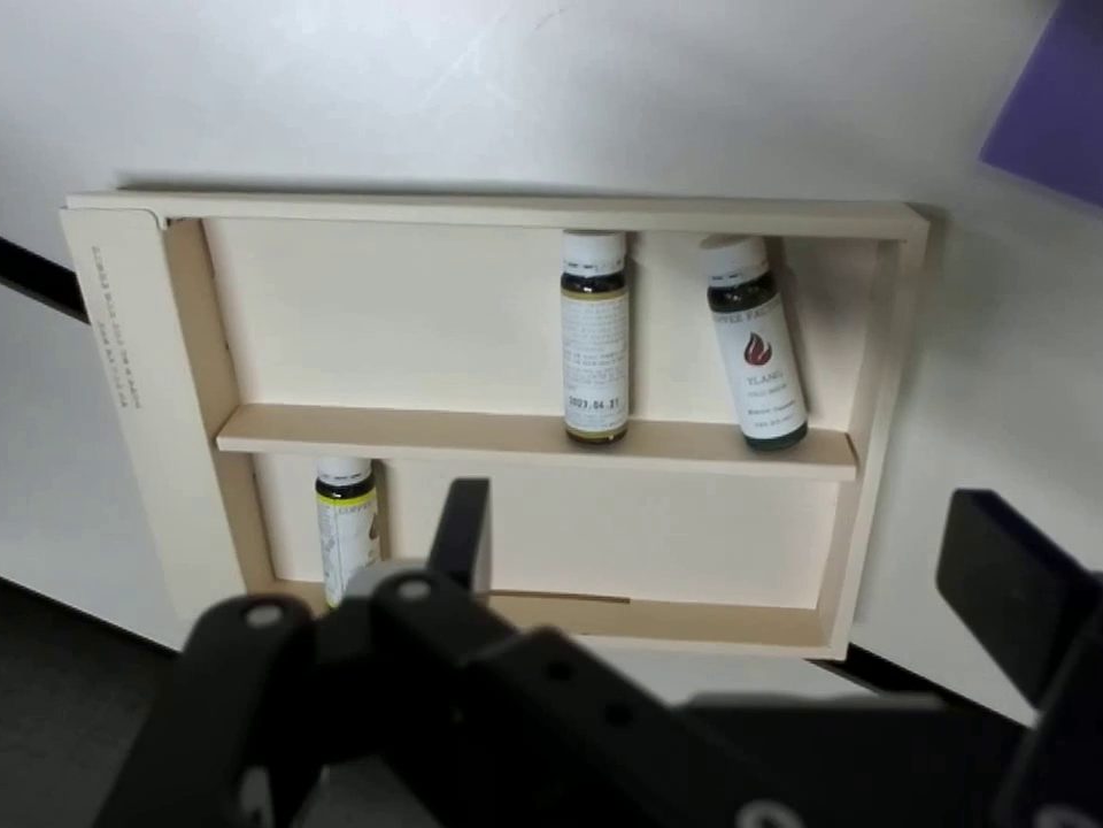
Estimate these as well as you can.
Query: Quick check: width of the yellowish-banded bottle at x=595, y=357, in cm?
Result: 2.4 cm
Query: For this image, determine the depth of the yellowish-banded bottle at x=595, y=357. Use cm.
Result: 29.5 cm
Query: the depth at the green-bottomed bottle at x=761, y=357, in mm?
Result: 288 mm
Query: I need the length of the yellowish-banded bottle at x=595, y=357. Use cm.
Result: 7.8 cm
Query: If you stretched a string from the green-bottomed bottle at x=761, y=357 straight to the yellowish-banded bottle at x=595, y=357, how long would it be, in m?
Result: 0.057 m
